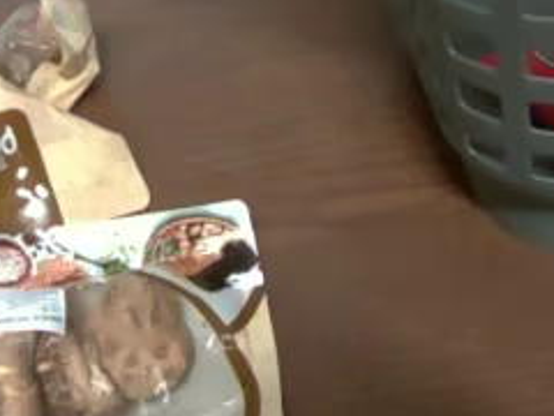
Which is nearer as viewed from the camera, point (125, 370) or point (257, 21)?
point (125, 370)

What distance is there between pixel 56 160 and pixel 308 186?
0.396 feet

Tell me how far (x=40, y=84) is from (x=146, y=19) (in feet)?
0.39

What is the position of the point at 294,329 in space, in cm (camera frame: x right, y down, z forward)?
(0.6, 4.7, 30.1)

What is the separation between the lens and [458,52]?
0.27 m

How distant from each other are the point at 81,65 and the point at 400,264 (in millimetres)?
230

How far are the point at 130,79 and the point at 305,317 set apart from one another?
0.723 ft

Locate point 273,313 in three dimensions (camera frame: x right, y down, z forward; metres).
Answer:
(-0.003, 0.042, 0.309)

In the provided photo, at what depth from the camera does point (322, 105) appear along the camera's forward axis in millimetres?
401

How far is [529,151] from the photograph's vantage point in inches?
10.45

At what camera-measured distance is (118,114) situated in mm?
431

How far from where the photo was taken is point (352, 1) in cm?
47.3

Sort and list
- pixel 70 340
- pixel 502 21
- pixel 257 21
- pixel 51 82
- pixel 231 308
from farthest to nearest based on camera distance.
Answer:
pixel 257 21 → pixel 51 82 → pixel 231 308 → pixel 70 340 → pixel 502 21

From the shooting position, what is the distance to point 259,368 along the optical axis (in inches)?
11.19

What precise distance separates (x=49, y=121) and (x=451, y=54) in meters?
0.20

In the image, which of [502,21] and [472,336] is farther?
[472,336]

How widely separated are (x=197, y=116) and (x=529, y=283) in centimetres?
19.8

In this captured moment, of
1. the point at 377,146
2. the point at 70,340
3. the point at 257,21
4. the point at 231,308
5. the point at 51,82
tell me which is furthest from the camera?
the point at 257,21

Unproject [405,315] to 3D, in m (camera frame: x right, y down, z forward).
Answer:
(0.048, 0.041, 0.298)

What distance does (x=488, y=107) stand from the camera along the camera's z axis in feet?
0.91

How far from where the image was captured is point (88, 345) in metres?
0.26

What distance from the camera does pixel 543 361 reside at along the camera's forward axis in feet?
0.90

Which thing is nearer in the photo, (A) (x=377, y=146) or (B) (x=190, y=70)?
(A) (x=377, y=146)
